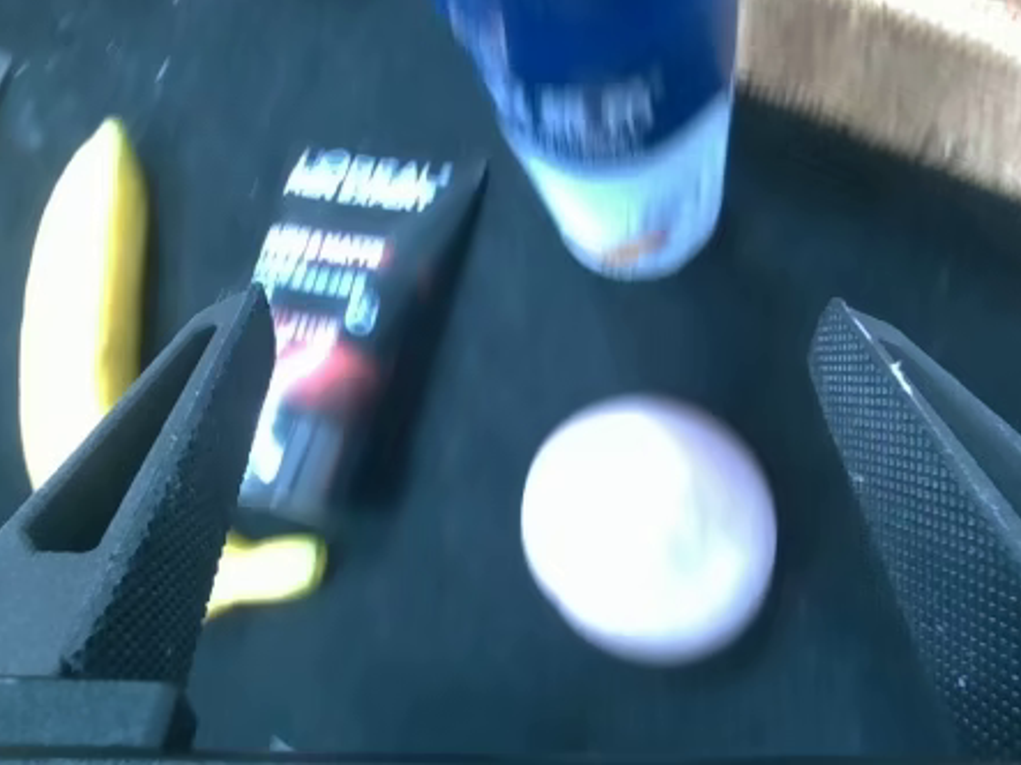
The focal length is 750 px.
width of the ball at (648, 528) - 0.067 meters
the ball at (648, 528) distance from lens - 0.188 meters
